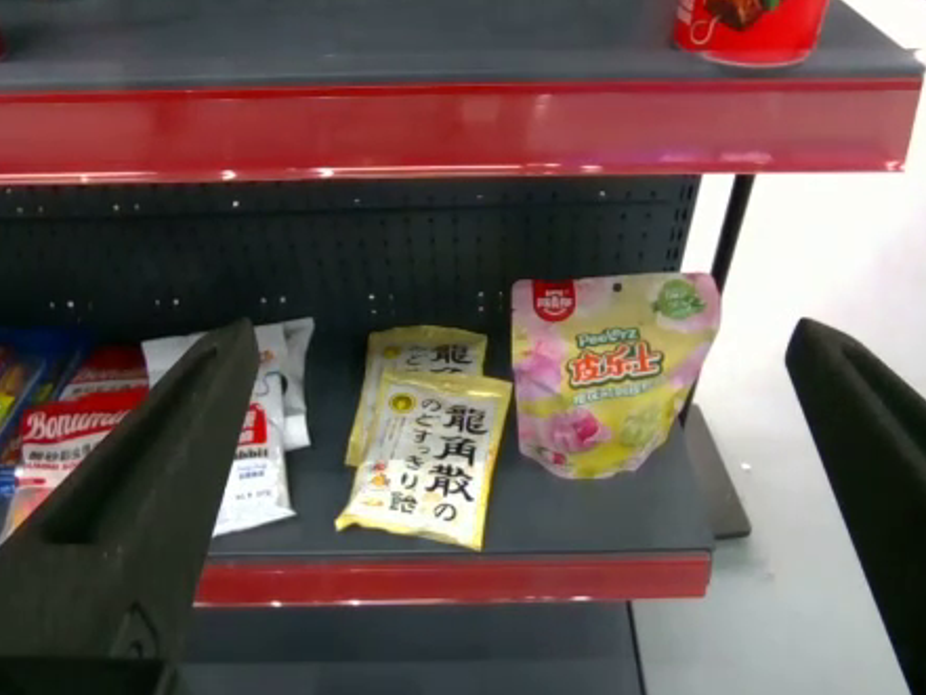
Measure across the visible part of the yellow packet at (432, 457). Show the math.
Real span ≈ 11.9 cm
Edges: (371, 445), (492, 469)
Apparent span = √((492 - 371)² + (469 - 445)²) = 123 px
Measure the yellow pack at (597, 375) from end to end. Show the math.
Real span ≈ 16.2 cm
Edges: (515, 375), (696, 375)
Apparent span = 696 - 515 = 181 px
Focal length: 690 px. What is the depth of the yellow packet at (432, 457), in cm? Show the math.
Depth = focal length · real span / apparent span = 690 · 11.9 / 123 = 66.8 cm
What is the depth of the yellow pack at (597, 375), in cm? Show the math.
Depth = focal length · real span / apparent span = 690 · 16.2 / 181 = 61.8 cm
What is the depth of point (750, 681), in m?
1.030
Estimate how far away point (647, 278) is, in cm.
56.1
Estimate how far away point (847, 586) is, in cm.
111.9
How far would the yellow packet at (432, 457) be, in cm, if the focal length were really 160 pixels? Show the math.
Depth = focal length · real span / apparent span = 160 · 11.9 / 123 = 15.5 cm
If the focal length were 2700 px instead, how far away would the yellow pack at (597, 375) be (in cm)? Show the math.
Depth = focal length · real span / apparent span = 2700 · 16.2 / 181 = 241.7 cm
